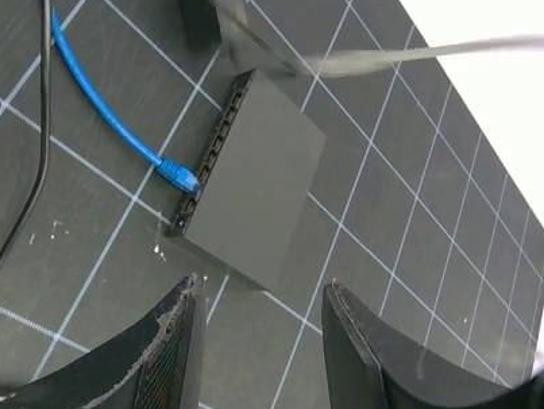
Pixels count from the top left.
1. Where along the depth axis is pixel (290, 49), counting from the camera (cm)? Reply in plain English.
Around 50.9 centimeters.
2. What is the depth separation between pixel (138, 298) and pixel (371, 182), the farther of the two (cm)? Reply in plain English.
20.8 centimeters.
3. Assess if pixel (62, 250) is at a larger distance from the camera than pixel (475, 93). Yes or no?
no
4. Work out how far pixel (475, 93) is from pixel (62, 250). Measure in cm. Reply in plain English.
About 61.6 centimeters, straight-line.
5. Estimate the camera's range to pixel (412, 289). Measure in cm. Reply in plain English.
Maybe 63.3 centimeters.
6. What depth would a depth sensor at the camera report for pixel (212, 104) (cm)? Reply in plain English.
About 43.9 centimeters.
7. I need the actual distance from pixel (290, 49) to pixel (412, 289), not the on-screen one. Measure in cm. Reply in plain English.
I get 31.7 centimeters.
